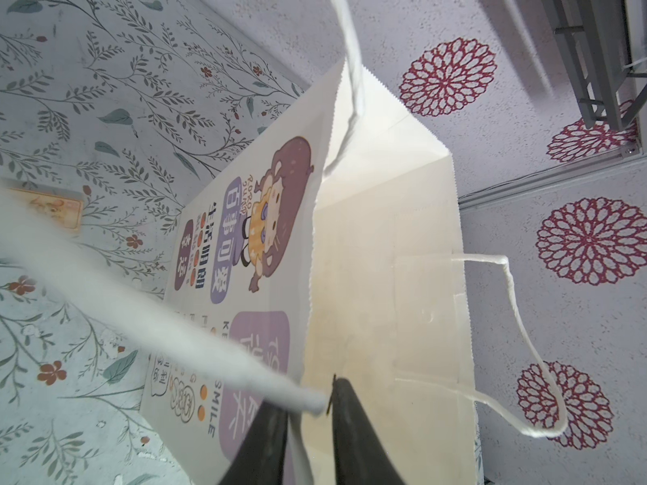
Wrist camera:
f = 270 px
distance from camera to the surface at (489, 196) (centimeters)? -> Around 87.2 centimeters.
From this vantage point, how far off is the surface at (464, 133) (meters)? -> Around 0.664 meters.
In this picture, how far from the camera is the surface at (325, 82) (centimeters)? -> Around 12.1 centimeters.
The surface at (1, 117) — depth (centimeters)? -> Around 23.8 centimeters.
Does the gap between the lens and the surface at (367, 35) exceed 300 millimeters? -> Yes.
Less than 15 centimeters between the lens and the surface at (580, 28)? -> No.
